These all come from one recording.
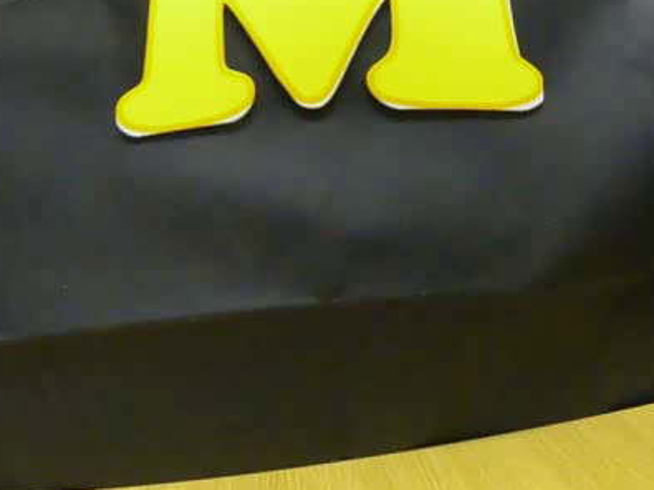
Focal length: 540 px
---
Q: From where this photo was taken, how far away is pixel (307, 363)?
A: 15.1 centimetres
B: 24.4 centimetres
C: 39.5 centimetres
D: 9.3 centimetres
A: C
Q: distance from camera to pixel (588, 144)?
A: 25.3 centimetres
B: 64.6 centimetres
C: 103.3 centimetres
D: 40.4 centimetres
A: D
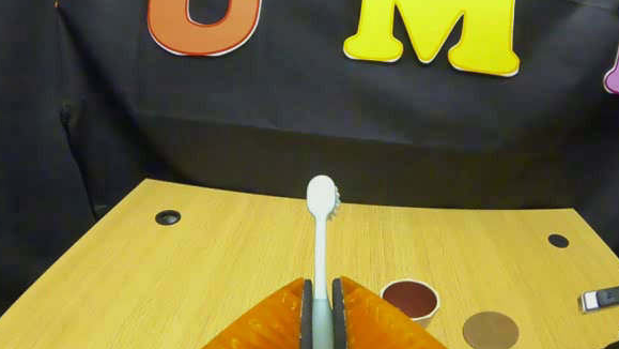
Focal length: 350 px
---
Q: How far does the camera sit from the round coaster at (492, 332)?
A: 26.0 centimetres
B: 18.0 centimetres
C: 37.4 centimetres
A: C
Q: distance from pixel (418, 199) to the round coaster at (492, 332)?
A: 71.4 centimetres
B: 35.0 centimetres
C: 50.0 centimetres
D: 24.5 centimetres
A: B
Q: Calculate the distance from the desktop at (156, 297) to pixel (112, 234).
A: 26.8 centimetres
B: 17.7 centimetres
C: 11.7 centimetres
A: B
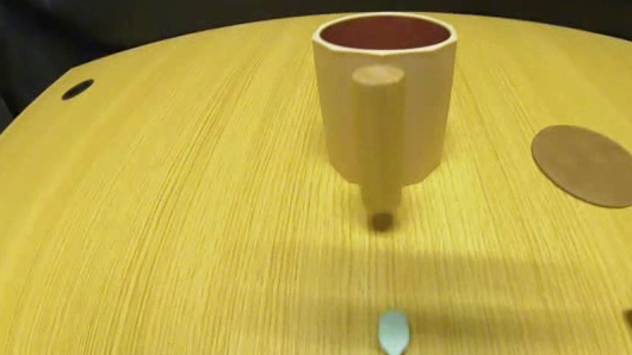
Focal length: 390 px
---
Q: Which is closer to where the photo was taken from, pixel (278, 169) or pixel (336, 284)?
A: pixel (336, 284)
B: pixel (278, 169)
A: A
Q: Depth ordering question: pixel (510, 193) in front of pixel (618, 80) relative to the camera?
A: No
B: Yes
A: B
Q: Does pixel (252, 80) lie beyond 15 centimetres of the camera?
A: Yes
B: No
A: A
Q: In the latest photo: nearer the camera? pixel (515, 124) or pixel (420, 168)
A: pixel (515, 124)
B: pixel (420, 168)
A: B
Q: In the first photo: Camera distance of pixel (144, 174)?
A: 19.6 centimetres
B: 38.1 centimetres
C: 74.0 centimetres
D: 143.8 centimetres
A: B
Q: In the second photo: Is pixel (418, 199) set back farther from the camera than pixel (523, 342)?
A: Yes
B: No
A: A
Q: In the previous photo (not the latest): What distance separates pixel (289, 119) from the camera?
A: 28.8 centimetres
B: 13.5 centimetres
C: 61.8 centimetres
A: C
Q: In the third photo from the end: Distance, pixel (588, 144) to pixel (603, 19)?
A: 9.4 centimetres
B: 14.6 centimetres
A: B
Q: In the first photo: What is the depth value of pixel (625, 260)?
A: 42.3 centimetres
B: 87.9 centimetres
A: A
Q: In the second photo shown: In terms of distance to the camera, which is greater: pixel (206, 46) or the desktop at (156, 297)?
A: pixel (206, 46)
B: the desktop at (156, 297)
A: A
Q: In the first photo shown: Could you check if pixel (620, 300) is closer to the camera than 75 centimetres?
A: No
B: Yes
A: B
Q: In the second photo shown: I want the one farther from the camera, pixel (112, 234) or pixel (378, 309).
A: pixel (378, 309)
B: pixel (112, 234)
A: B
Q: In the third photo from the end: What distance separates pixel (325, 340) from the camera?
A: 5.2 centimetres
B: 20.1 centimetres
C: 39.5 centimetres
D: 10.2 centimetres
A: C
